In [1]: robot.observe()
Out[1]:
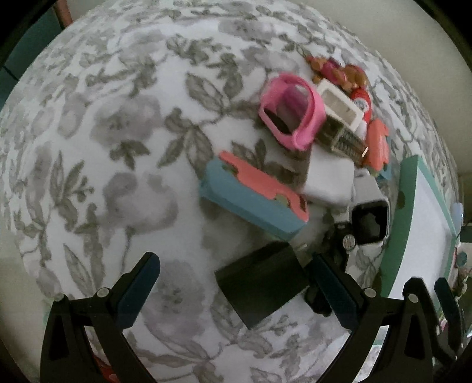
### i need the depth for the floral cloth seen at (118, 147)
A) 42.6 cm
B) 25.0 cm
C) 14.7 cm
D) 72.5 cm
C) 14.7 cm

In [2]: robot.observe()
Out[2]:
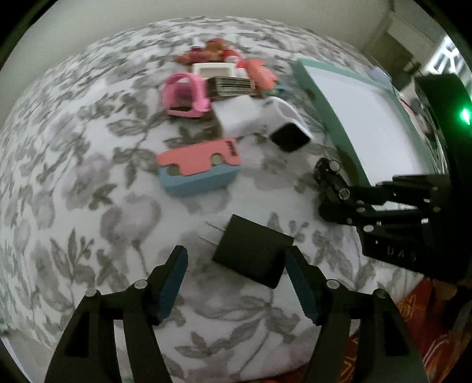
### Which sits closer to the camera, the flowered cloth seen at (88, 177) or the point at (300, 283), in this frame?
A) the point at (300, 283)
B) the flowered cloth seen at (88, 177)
A) the point at (300, 283)

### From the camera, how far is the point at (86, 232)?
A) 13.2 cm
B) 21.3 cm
A) 13.2 cm

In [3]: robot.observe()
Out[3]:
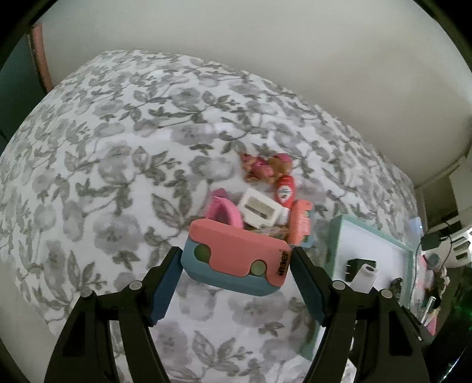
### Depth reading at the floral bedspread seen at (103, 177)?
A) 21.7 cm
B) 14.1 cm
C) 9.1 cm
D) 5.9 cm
A) 21.7 cm

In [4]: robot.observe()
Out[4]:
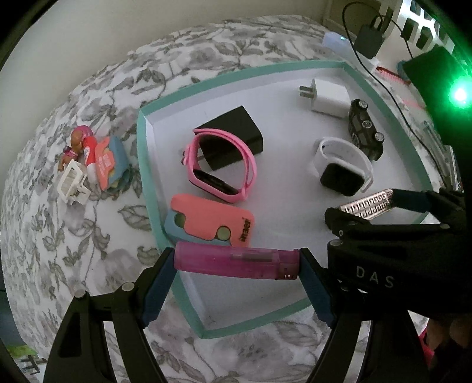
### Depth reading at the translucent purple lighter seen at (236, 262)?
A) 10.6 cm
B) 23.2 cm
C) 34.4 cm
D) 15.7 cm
A) 10.6 cm

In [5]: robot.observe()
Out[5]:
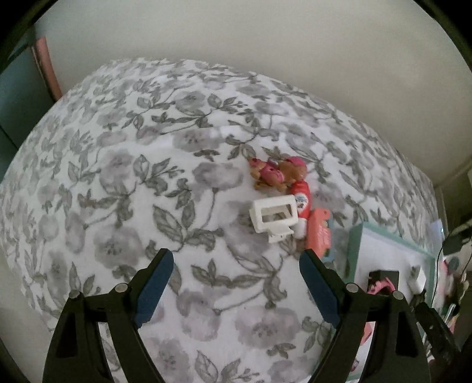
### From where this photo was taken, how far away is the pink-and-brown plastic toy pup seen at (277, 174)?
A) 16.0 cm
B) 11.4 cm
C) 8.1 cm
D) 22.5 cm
D) 22.5 cm

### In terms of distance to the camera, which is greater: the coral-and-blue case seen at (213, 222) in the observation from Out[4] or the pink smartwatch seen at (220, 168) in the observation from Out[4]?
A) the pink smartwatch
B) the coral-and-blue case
A) the pink smartwatch

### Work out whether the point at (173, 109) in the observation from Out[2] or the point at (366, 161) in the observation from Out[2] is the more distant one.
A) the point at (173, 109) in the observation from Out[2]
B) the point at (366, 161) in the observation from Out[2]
B) the point at (366, 161) in the observation from Out[2]

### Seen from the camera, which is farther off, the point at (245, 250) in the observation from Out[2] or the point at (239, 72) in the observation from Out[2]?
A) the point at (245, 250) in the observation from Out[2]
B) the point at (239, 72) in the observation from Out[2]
B) the point at (239, 72) in the observation from Out[2]

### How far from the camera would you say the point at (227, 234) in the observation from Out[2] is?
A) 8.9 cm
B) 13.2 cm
B) 13.2 cm

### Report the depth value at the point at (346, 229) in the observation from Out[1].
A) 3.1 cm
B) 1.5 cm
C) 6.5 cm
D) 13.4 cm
D) 13.4 cm

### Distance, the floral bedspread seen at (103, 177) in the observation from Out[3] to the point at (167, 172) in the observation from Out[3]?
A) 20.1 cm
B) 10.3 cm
B) 10.3 cm

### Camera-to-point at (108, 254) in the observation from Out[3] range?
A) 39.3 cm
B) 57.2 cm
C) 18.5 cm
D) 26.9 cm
C) 18.5 cm

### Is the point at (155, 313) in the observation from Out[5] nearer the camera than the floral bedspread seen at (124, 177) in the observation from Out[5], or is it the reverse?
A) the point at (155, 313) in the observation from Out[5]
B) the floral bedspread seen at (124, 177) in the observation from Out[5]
A) the point at (155, 313) in the observation from Out[5]

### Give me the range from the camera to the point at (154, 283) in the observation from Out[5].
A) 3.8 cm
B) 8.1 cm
B) 8.1 cm

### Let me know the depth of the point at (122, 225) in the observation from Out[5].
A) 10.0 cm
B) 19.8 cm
B) 19.8 cm

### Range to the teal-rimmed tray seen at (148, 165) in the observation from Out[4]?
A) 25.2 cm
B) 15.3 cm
B) 15.3 cm

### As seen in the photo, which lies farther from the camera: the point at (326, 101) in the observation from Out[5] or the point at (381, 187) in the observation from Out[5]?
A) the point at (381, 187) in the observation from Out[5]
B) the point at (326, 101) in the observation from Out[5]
B) the point at (326, 101) in the observation from Out[5]

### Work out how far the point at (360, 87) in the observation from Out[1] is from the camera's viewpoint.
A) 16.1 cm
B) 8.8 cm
A) 16.1 cm

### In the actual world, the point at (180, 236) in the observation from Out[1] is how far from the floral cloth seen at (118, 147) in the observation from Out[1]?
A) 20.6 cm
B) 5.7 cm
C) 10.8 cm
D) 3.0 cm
C) 10.8 cm

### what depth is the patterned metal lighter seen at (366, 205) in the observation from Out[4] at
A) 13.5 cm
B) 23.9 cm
A) 13.5 cm

